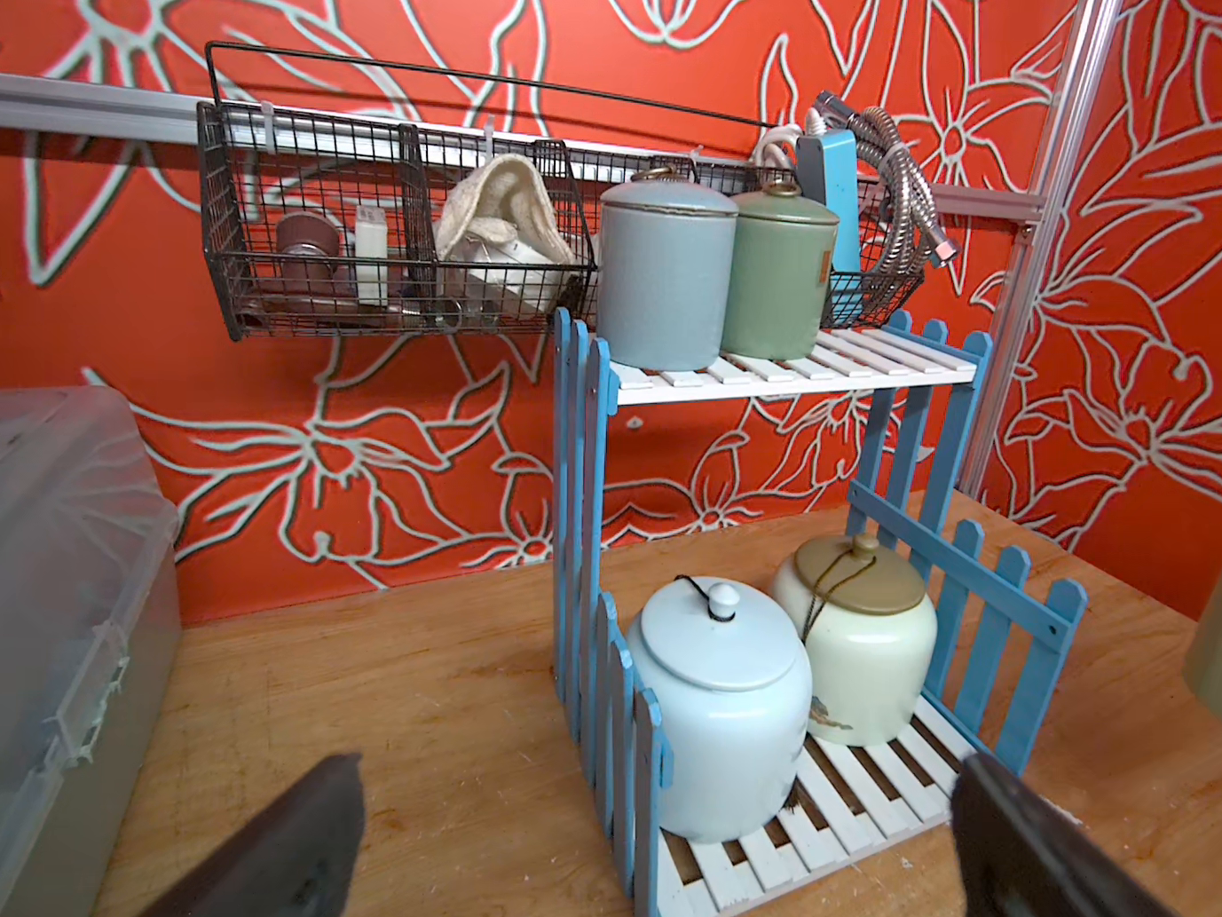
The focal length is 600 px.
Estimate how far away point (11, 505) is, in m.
0.294
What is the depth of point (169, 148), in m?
0.425
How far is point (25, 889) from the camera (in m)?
0.254
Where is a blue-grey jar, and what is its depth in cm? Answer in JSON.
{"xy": [667, 221], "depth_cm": 30.6}
